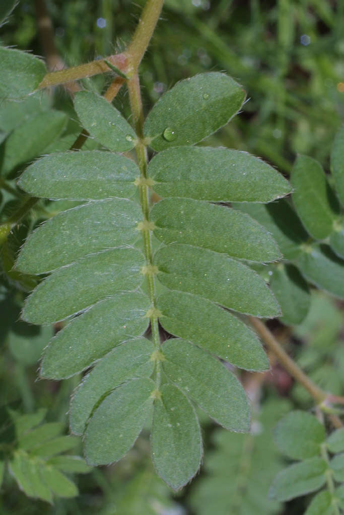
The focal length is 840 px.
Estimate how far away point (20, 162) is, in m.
0.090
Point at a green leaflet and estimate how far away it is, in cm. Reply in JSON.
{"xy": [215, 175], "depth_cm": 7.4}
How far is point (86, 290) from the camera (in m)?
0.074
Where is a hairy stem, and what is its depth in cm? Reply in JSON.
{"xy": [146, 207], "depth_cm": 7.8}
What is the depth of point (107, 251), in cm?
7.5
